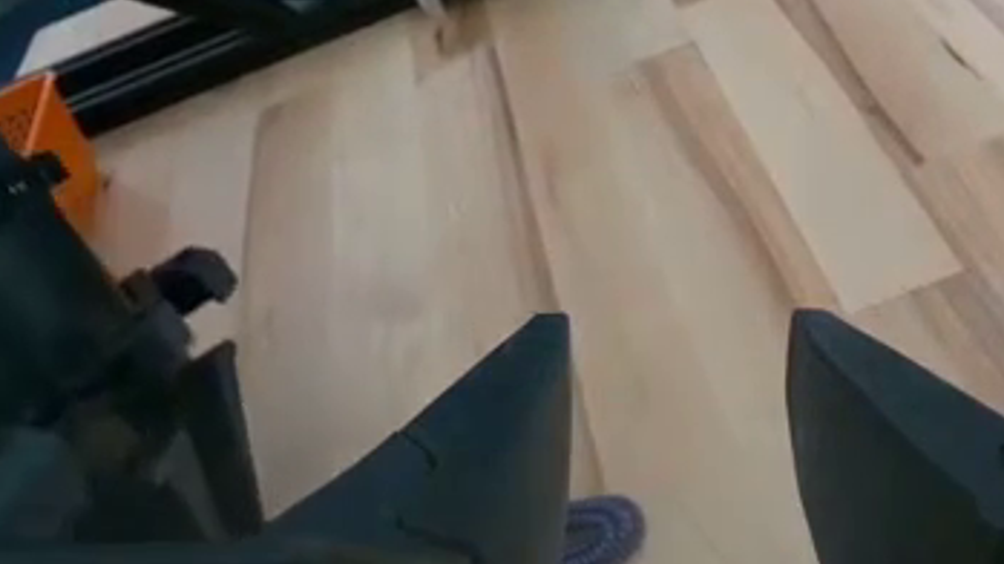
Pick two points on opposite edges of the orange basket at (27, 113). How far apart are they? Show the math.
True size ≈ 7.6 cm
Edge pixels: (10, 83), (96, 198)
Size in the image = √((96 − 10)² + (198 − 83)²) = 144 px
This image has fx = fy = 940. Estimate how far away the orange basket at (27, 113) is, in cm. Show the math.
Depth = focal length × true size / size in the image = 940 × 7.6 / 144 = 49.6 cm
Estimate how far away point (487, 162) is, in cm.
42.1
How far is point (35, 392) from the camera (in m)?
0.215
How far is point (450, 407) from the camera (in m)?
0.078
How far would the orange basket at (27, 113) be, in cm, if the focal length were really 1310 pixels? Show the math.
Depth = focal length × true size / size in the image = 1310 × 7.6 / 144 = 69.1 cm
